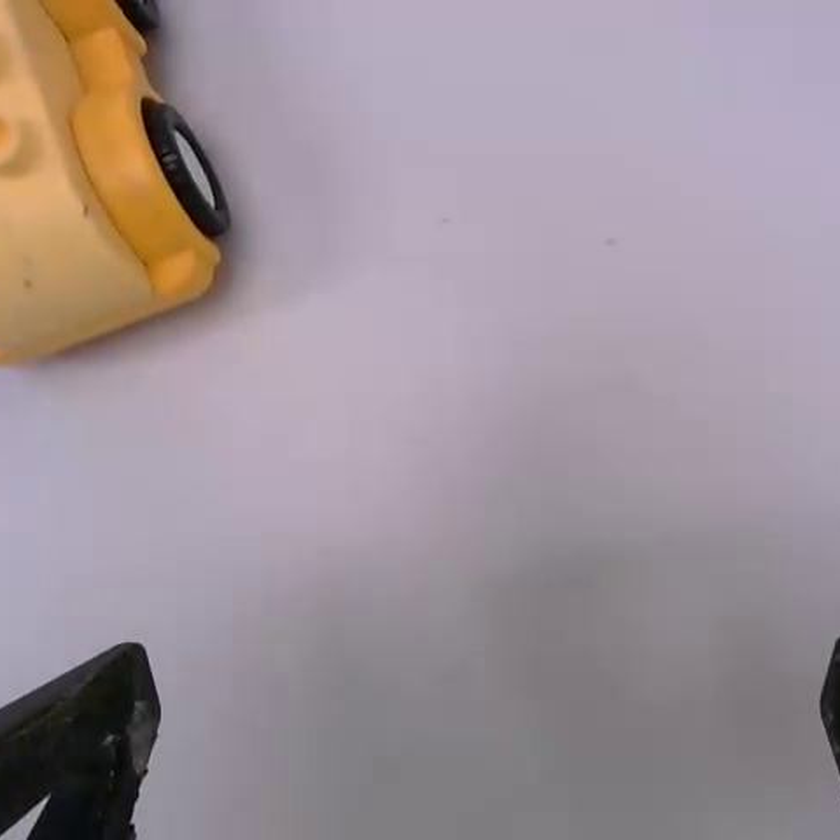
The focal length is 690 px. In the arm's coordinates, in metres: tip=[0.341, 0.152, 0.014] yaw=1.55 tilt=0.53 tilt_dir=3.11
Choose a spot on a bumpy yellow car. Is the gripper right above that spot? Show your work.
Bumpy yellow car: at (77, 209)
Where the gripper would land: (491, 609)
Offset right in the image ≈ -0.070 m
Offset up in the image ≈ 0.074 m
Image right, in the arm's axes = (cos(yaw), sin(yaw)) = (cos(1.55), sin(1.55)) = (0.021, 1.000)
Image up, in the arm's axes = (-sin(yaw), cos(yaw)) = (-1.000, 0.021)
Move = offset right × image right + offset up × image up = -0.070 × (0.021, 1.000) + 0.074 × (-1.000, 0.021) = (-0.075, -0.068) m
Target = tip + move = (0.341, 0.152) + (-0.075, -0.068) = (0.266, 0.084) m
Length of the move = √((-0.075)² + (-0.068)²) = 0.101 m
Lined up (within 0.02 m)? 0.101 ≥ 0.02, so no
